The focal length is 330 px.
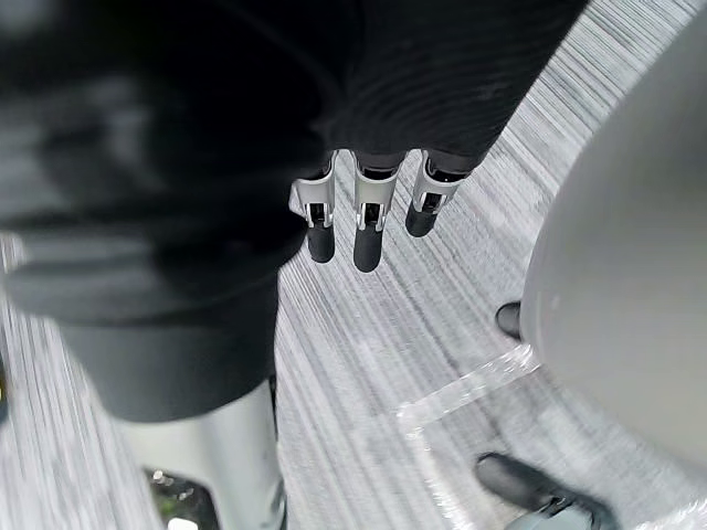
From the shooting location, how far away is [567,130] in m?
0.55

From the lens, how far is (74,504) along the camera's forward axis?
0.86m

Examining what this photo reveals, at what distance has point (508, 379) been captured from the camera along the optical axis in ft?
1.71

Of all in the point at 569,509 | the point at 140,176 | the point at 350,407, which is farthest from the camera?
the point at 350,407

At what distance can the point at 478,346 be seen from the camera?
0.54 metres

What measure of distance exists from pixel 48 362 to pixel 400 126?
133.0 cm

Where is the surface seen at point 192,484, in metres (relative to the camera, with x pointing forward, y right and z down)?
(0.050, -0.023, 0.032)

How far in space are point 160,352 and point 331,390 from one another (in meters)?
0.61

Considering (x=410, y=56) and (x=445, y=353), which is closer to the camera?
(x=410, y=56)

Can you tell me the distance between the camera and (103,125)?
3.4 centimetres

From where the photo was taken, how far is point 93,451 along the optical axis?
853 mm

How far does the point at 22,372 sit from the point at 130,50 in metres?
1.48

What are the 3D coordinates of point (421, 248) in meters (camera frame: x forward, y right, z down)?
(0.601, 0.141, -0.050)

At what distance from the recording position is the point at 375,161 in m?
0.12

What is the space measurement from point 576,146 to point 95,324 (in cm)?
67.6

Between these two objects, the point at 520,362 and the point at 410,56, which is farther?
the point at 520,362

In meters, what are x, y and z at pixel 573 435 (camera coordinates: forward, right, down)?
(0.478, 0.333, 0.230)

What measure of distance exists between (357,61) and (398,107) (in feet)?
0.06

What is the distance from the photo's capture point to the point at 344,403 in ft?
2.02

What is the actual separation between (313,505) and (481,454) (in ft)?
1.04

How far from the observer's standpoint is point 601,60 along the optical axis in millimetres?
546

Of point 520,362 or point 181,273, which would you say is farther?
point 520,362

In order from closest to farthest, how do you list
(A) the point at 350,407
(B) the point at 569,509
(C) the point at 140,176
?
(C) the point at 140,176
(B) the point at 569,509
(A) the point at 350,407
